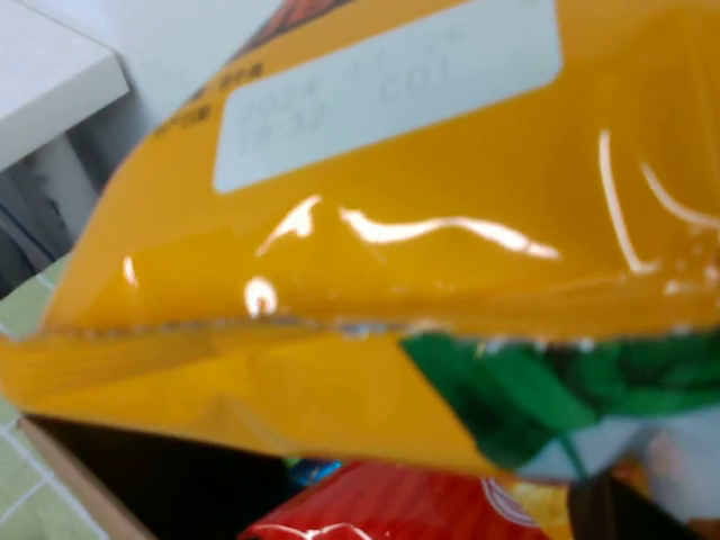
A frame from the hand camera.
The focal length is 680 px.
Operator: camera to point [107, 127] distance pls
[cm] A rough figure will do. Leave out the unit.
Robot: 65
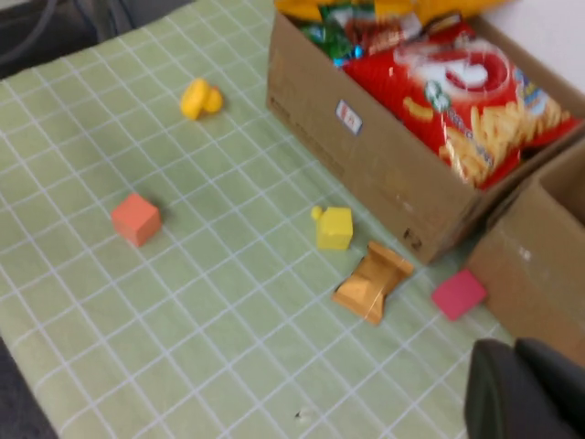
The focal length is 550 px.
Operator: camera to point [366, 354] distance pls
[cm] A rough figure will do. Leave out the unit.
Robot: 59
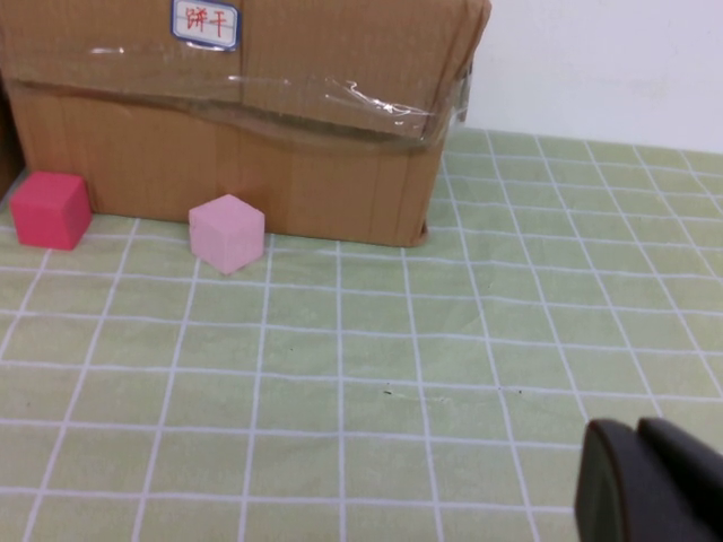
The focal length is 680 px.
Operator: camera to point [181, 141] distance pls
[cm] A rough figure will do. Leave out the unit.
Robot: 46
